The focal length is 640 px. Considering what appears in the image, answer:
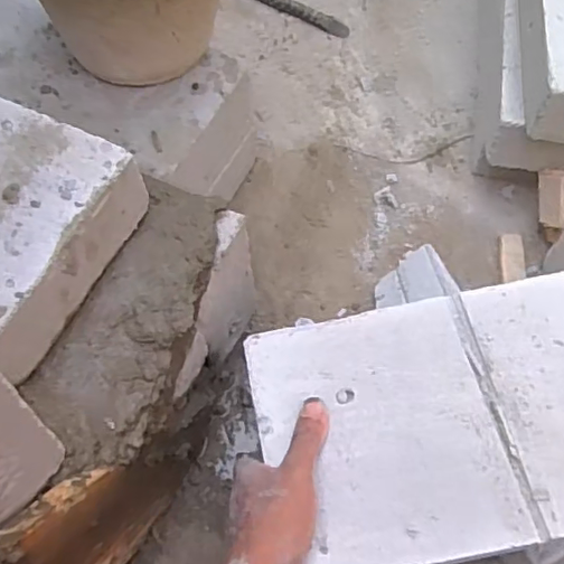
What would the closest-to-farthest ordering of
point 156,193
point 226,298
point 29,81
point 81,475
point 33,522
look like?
point 33,522
point 81,475
point 156,193
point 226,298
point 29,81

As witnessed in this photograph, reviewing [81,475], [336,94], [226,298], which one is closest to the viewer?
[81,475]

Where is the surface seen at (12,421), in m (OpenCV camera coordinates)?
(-0.146, 0.075, 0.347)

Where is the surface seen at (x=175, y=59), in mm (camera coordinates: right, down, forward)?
(-113, -234, 653)

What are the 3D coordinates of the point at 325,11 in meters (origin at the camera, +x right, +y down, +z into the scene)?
(0.070, -0.436, 1.003)

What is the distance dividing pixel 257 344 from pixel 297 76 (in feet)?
1.709

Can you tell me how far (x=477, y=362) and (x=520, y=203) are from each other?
35.0 centimetres

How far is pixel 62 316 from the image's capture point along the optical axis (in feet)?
1.611

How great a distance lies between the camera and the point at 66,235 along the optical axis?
0.457 m

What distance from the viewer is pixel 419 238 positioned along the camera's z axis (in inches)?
31.57

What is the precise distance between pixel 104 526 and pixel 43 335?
16.1 cm

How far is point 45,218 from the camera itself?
1.520 feet

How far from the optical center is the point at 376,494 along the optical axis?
49.5 centimetres

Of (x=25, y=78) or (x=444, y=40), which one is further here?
(x=444, y=40)

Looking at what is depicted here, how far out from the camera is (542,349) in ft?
1.782

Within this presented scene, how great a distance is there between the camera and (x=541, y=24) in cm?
65.8

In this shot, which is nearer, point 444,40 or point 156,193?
point 156,193

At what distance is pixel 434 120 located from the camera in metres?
0.893

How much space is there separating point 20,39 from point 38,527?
576 millimetres

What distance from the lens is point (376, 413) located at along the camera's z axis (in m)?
0.525

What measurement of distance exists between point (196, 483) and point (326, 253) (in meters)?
0.303

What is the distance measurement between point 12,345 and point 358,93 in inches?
25.35

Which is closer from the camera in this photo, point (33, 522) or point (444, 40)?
point (33, 522)
